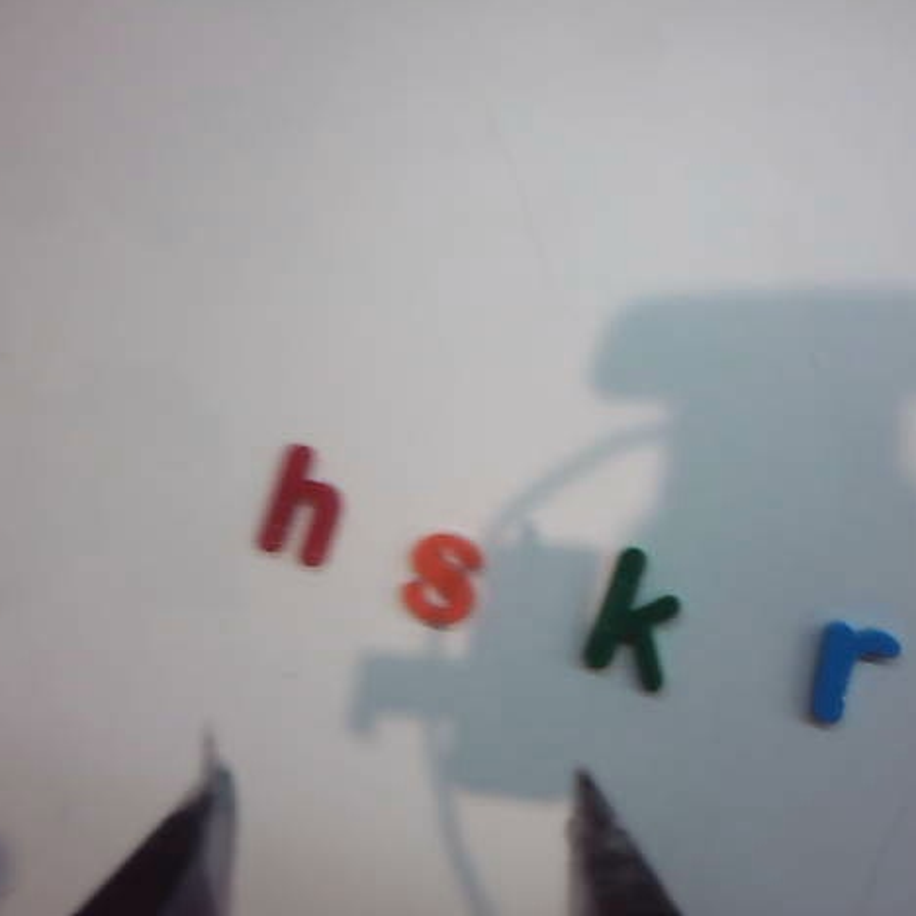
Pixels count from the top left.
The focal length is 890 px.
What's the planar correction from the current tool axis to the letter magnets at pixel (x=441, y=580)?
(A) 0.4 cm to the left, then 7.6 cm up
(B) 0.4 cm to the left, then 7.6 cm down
B

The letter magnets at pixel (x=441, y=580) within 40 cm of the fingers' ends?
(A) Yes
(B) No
A

